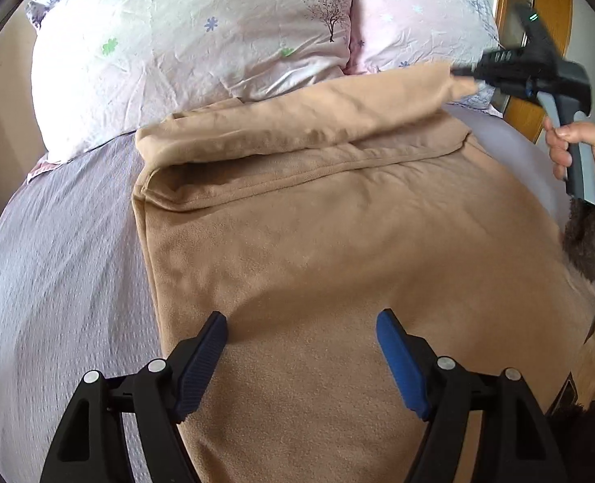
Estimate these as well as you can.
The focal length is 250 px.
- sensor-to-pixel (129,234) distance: 6.3 inches
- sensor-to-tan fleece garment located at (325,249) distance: 6.0 inches
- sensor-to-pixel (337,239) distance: 6.2 inches
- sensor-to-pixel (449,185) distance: 8.1 inches
